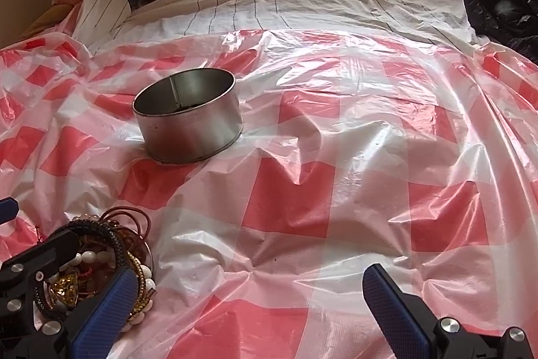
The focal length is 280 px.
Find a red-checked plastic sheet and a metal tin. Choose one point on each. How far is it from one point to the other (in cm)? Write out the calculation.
Red-checked plastic sheet: pixel (441, 166), depth ≈ 17.5 cm
Metal tin: pixel (189, 119), depth ≈ 20.5 cm
Offset across the image ≈ 19.7 cm
Depth offset = 20.5 - 17.5 = 3.0 cm
Straight-line distance = √(offset across the image² + depth offset²) = √(19.7² + 3.0²) = 19.9 cm
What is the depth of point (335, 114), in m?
0.22
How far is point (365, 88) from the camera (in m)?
0.25
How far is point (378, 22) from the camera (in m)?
0.49
